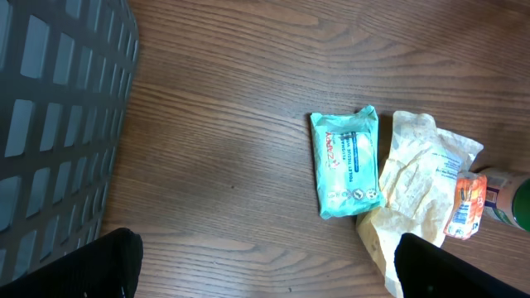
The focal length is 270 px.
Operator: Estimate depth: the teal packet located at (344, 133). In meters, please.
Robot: 0.306 meters.
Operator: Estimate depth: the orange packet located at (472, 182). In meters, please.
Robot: 0.307 meters.
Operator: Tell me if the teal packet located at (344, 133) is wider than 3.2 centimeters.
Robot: Yes.
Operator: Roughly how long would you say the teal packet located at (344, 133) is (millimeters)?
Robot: 119 millimeters.
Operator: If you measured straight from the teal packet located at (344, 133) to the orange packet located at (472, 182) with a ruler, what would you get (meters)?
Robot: 0.159 meters.
